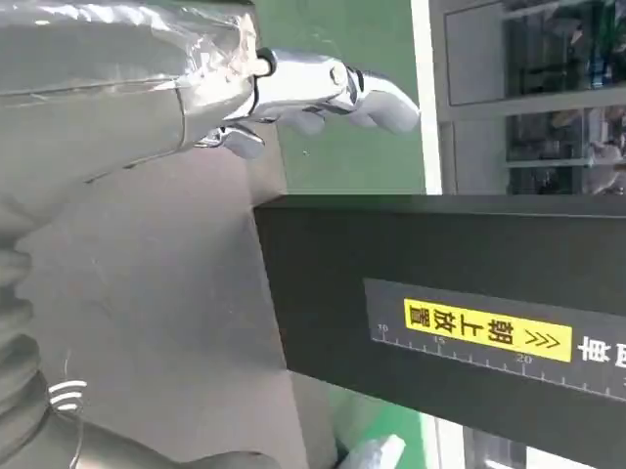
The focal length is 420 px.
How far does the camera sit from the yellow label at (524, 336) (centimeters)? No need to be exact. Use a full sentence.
Seen from the camera, the yellow label at (524, 336) lies at a depth of 23 cm.
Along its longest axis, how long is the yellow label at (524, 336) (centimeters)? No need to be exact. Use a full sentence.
The longest visible dimension of the yellow label at (524, 336) is 9 cm.
